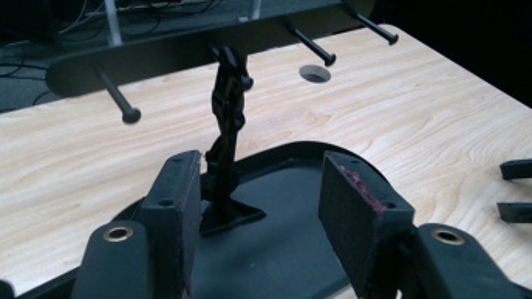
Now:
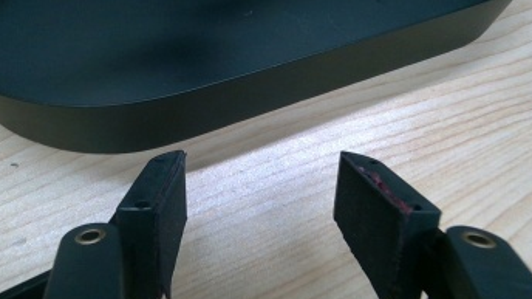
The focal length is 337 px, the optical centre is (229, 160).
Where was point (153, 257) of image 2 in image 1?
on the gripper
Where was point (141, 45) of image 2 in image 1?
[196, 294]
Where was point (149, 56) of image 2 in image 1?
out of view
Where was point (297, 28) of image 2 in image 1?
[280, 273]
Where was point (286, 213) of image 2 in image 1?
out of view
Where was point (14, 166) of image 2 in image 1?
out of view
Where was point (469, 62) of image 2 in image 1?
hidden
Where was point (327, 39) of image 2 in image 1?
[296, 279]
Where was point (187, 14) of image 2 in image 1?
[218, 268]
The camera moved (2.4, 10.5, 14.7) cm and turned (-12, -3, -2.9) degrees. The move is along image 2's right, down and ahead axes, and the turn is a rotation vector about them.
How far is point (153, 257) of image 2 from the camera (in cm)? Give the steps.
Same point in image 1: it moves with the camera, so can't triangulate
Depth by eye ≈ 7.2 cm
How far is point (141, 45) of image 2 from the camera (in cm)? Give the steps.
Same point in image 1: (196, 294)
Lens distortion: small
Without the rotation = (196, 294) rotated by (12, 3, 2.9) degrees = (211, 216)
Parallax in y = 216 - 45 = 171 px
Pixels from centre = 216 - 160 = 56 px
Depth = (focal length * move down - pixels from centre * move ahead) / parallax = (337 * 10.5 - 56 * 14.7) / 171 = (3538.5 - 823.2) / 171 = 2715.3 / 171 = 15.9 cm
